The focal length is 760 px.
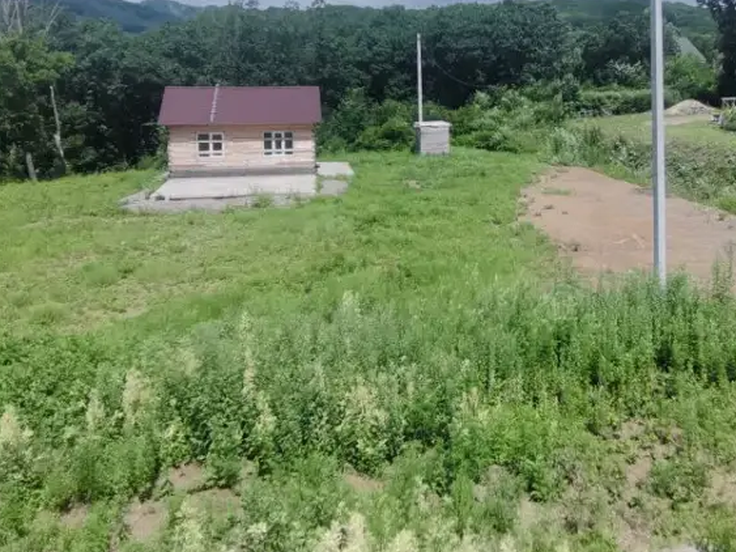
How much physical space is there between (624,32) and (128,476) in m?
41.9

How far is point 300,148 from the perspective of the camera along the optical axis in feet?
77.8

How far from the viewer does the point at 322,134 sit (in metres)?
33.1

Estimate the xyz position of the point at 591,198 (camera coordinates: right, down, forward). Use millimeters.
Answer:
(5492, -1900, 18061)

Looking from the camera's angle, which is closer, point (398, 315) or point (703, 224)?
point (398, 315)

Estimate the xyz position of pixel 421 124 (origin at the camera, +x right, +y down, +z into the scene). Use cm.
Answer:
(203, -563, 2782)

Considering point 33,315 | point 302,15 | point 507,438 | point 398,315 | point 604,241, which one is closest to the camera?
point 507,438

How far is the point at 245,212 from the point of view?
1843cm

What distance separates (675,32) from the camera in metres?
42.6

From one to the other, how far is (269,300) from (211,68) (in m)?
27.0

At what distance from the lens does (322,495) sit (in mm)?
5659

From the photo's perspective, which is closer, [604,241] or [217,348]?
[217,348]

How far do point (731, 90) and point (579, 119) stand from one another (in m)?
8.38

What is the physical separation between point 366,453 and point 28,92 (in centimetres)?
2782

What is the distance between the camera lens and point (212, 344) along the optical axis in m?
7.89

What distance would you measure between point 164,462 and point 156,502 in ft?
1.29

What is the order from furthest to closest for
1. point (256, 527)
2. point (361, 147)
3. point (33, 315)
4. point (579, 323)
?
point (361, 147)
point (33, 315)
point (579, 323)
point (256, 527)

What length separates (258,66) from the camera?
3543 cm

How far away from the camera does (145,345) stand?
8429mm

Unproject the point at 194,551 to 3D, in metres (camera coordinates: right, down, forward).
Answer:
(-0.88, 1.42, 4.48)

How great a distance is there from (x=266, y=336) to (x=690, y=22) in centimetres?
6728

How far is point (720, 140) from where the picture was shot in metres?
22.0

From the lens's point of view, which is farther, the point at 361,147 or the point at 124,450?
the point at 361,147
